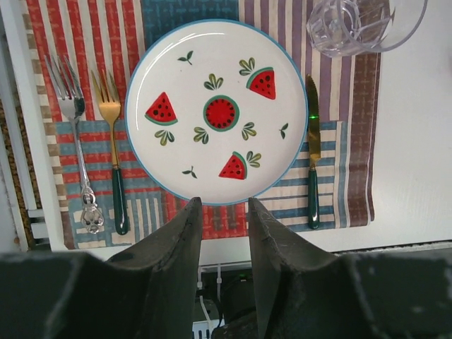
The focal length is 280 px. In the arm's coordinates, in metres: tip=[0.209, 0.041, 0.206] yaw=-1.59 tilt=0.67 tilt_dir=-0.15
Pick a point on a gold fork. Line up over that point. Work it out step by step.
Gold fork: pixel (107, 95)
Spot straight below the gripper: (210, 152)
Error right in the picture ≈ -0.113 m
Error up in the picture ≈ 0.067 m
Picture right, in the arm's axes = (cos(yaw), sin(yaw)) = (cos(-1.59), sin(-1.59)) = (-0.019, -1.000)
Picture up, in the arm's axes = (-sin(yaw), cos(yaw)) = (1.000, -0.019)
Move = error right × picture right + error up × picture up = -0.113 × (-0.019, -1.000) + 0.067 × (1.000, -0.019) = (0.069, 0.112) m
Target = tip + move = (0.209, 0.041) + (0.069, 0.112) = (0.278, 0.153) m
Distance to move = √(0.069² + 0.112²) = 0.132 m
Lined up before the move (within 0.02 m)? 0.132 ≥ 0.02, so no
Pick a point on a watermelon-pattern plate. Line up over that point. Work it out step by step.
Watermelon-pattern plate: pixel (215, 105)
Spot straight below the gripper: (210, 152)
Error right in the picture ≈ 0.007 m
Error up in the picture ≈ 0.054 m
Picture right, in the arm's axes = (cos(yaw), sin(yaw)) = (cos(-1.59), sin(-1.59)) = (-0.019, -1.000)
Picture up, in the arm's axes = (-sin(yaw), cos(yaw)) = (1.000, -0.019)
Move = error right × picture right + error up × picture up = 0.007 × (-0.019, -1.000) + 0.054 × (1.000, -0.019) = (0.054, -0.008) m
Target = tip + move = (0.209, 0.041) + (0.054, -0.008) = (0.263, 0.033) m
Distance to move = √(0.054² + (-0.008)²) = 0.055 m
Lined up before the move (within 0.02 m)? 0.055 ≥ 0.02, so no
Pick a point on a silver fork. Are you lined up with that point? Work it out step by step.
Silver fork: pixel (68, 91)
Spot straight below the gripper: (210, 152)
Error right in the picture ≈ -0.153 m
Error up in the picture ≈ 0.071 m
Picture right, in the arm's axes = (cos(yaw), sin(yaw)) = (cos(-1.59), sin(-1.59)) = (-0.019, -1.000)
Picture up, in the arm's axes = (-sin(yaw), cos(yaw)) = (1.000, -0.019)
Move = error right × picture right + error up × picture up = -0.153 × (-0.019, -1.000) + 0.071 × (1.000, -0.019) = (0.074, 0.152) m
Target = tip + move = (0.209, 0.041) + (0.074, 0.152) = (0.283, 0.193) m
Distance to move = √(0.074² + 0.152²) = 0.169 m
Lined up (within 0.02 m)? 0.169 ≥ 0.02, so no
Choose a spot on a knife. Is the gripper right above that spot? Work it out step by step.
Knife: pixel (313, 97)
Spot straight below the gripper: (210, 152)
Error right in the picture ≈ 0.127 m
Error up in the picture ≈ 0.064 m
Picture right, in the arm's axes = (cos(yaw), sin(yaw)) = (cos(-1.59), sin(-1.59)) = (-0.019, -1.000)
Picture up, in the arm's axes = (-sin(yaw), cos(yaw)) = (1.000, -0.019)
Move = error right × picture right + error up × picture up = 0.127 × (-0.019, -1.000) + 0.064 × (1.000, -0.019) = (0.062, -0.128) m
Target = tip + move = (0.209, 0.041) + (0.062, -0.128) = (0.271, -0.087) m
Distance to move = √(0.062² + (-0.128)²) = 0.142 m
Lined up (within 0.02 m)? 0.142 ≥ 0.02, so no
